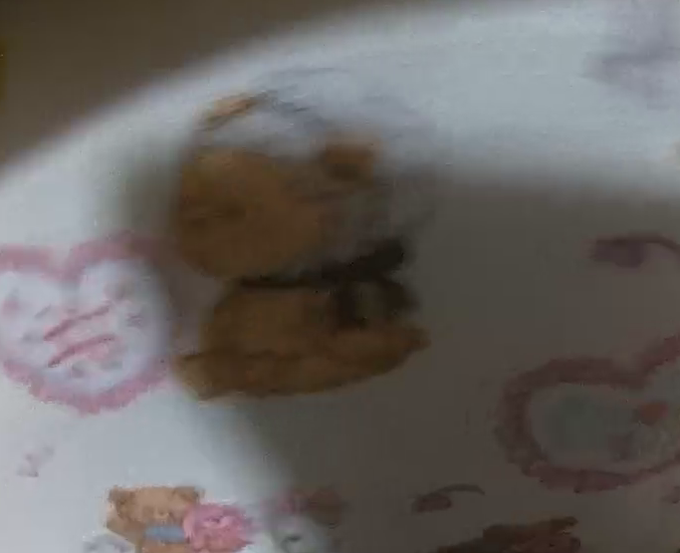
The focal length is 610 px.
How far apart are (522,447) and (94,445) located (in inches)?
2.37

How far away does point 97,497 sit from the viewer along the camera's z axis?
0.280 ft

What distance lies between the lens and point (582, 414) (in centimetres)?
7.4

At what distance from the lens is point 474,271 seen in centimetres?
6.3

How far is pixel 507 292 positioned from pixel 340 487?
0.04 metres

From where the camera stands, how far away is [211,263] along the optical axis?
0.06m

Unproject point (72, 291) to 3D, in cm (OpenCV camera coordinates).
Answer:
(-3.1, 0.0, 6.5)

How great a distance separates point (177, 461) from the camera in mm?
80

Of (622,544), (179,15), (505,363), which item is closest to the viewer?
(179,15)

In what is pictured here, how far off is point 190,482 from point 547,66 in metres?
0.07

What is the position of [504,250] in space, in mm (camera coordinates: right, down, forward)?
(17, -3, 61)

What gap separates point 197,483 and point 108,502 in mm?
17

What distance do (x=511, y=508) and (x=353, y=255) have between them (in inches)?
2.04

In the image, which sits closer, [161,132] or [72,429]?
[161,132]

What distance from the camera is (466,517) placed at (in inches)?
3.48

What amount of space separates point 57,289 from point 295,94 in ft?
0.11

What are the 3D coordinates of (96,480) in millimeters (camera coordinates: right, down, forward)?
(-38, 27, 83)

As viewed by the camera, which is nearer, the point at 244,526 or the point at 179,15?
the point at 179,15

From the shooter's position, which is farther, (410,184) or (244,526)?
(244,526)

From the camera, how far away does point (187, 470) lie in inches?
3.21

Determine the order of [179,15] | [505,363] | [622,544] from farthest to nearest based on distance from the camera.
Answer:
[622,544], [505,363], [179,15]

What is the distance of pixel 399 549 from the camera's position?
0.307 feet

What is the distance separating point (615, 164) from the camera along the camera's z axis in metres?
0.06
